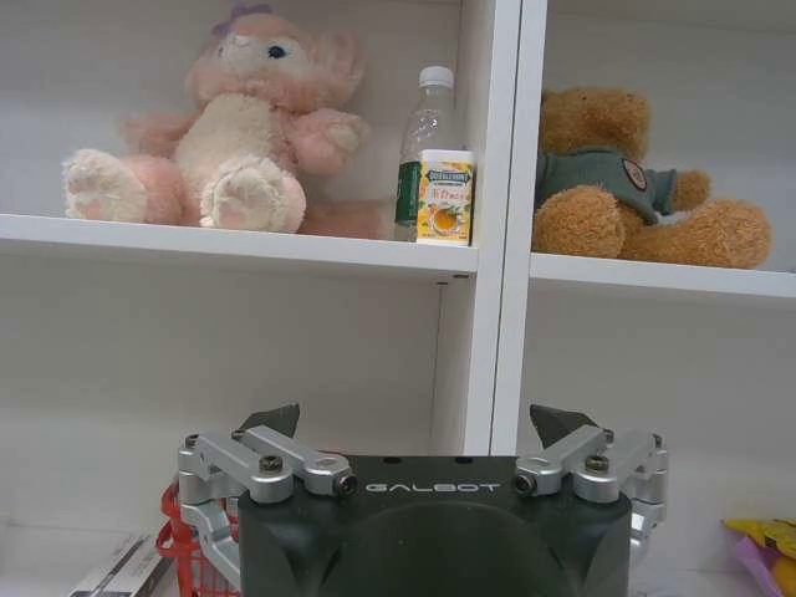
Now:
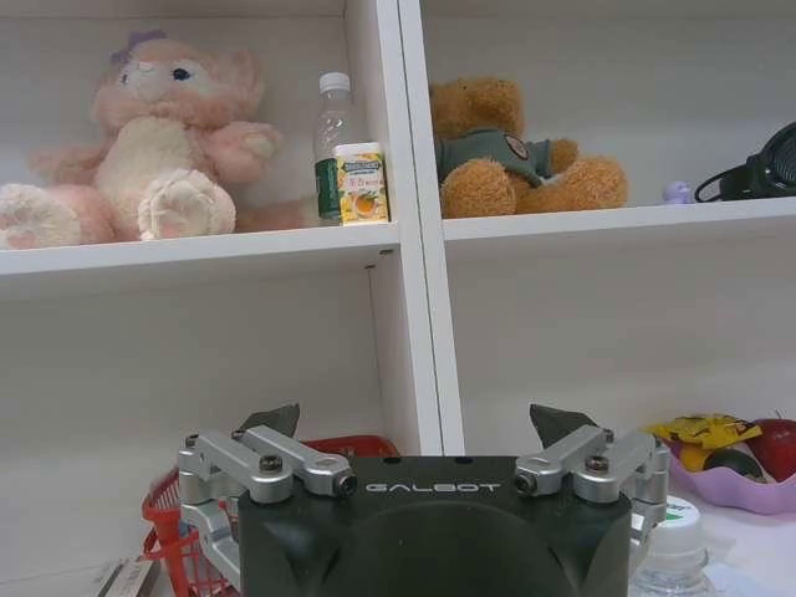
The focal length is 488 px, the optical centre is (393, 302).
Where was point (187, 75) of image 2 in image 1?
[282, 53]
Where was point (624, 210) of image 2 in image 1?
[764, 274]
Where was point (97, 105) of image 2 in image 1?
[191, 76]
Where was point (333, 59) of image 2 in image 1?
[441, 51]
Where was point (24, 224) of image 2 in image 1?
[92, 192]
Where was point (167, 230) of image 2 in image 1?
[227, 218]
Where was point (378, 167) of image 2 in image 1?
[467, 180]
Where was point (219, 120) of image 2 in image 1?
[308, 104]
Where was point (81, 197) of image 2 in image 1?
[153, 170]
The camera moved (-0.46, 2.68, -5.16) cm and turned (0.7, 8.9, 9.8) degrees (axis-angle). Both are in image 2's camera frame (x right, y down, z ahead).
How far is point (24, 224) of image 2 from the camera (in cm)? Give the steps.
Match in image 1: (92, 192)
Lens distortion: small
Without the rotation = (92, 192) rotated by (-0.7, -8.9, -9.8) degrees = (-40, 251)
Disparity in x = -40 - 24 = -64 px
Pixels from centre = -40 - 393 = -433 px
Depth = (focal length * move right - pixels from centre * move ahead) / disparity = (488 * (-0.46) - (-433) * (-5.16)) / (-64) = (-224.48 - 2234.28) / (-64) = -2458.76 / (-64) = 38.4 cm
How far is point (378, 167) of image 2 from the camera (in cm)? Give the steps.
Match in image 1: (467, 180)
Lens distortion: small
Without the rotation = (467, 180) rotated by (-0.7, -8.9, -9.8) degrees = (370, 183)
Disparity in y = 183 - 167 = 16 px
Pixels from centre = 183 - 302 = -119 px
Depth = (focal length * move down - pixels from centre * move ahead) / disparity = (488 * 2.68 - (-119) * (-5.16)) / 16 = (1307.84 - 614.04) / 16 = 693.8 / 16 = 43.4 cm
